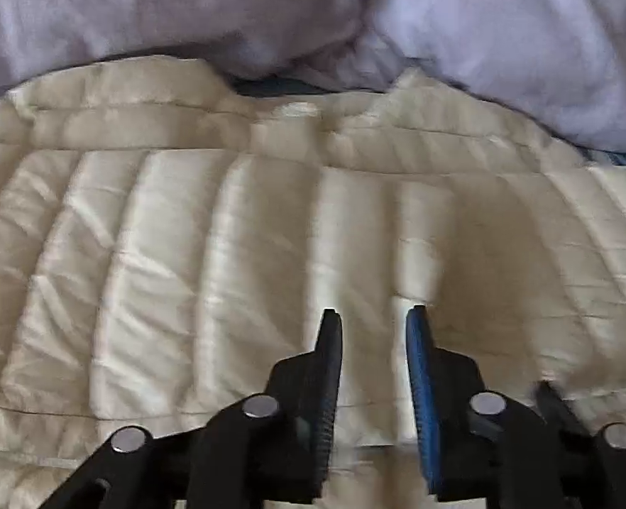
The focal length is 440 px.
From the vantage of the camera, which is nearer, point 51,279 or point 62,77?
point 51,279

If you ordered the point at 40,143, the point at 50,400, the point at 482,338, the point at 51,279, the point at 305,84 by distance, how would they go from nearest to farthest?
the point at 50,400 < the point at 51,279 < the point at 482,338 < the point at 40,143 < the point at 305,84

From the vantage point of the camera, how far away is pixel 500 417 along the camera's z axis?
73 mm

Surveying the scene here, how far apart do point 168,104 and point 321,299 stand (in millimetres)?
171

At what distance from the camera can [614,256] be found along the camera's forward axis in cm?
24.5

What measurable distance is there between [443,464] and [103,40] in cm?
33.0

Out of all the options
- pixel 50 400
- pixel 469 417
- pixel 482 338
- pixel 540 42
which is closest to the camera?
pixel 469 417

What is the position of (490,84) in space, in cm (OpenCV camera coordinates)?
(14.9, -14.5, 33.0)

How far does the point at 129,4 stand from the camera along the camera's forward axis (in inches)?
9.95

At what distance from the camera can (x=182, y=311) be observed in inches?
7.33

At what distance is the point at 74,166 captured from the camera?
22.5cm

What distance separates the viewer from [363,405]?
17.6 cm

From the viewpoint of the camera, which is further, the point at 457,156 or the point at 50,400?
the point at 457,156

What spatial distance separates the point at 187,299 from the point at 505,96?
311 millimetres

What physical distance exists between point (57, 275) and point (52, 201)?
1.81 inches

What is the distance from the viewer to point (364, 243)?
19.8 cm

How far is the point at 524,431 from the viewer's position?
0.224 ft

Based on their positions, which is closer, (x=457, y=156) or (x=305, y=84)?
(x=457, y=156)

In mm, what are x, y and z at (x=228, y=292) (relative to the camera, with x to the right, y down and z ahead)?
(-37, 17, 190)

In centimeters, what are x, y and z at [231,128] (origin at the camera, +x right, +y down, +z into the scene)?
(-5.5, -8.1, 27.5)

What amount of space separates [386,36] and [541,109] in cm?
15.7

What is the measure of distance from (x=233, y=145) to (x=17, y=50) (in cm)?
20.6

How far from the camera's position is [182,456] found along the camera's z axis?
7.6 cm
